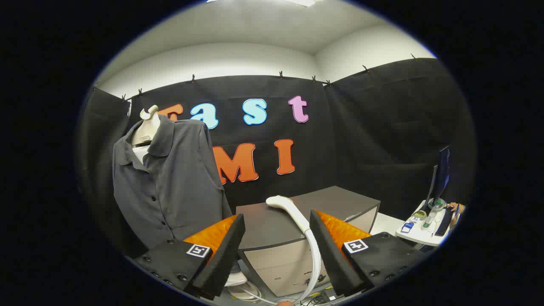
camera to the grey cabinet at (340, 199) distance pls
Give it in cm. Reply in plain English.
From where the picture was taken, the grey cabinet at (340, 199) is about 53 centimeters away.
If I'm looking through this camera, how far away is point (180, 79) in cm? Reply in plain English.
The camera sees point (180, 79) at a depth of 92 centimeters.
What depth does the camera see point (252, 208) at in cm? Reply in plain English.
The distance from the camera to point (252, 208) is 58 centimeters.
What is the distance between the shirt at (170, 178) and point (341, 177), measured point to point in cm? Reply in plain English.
The estimated distance from point (341, 177) to the shirt at (170, 178) is 160 centimeters.
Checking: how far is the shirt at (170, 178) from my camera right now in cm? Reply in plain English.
From the lens, the shirt at (170, 178) is about 32 centimeters away.
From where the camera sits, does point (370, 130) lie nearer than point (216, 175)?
no
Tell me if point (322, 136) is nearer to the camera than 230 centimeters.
yes
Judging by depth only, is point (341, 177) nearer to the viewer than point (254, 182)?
no
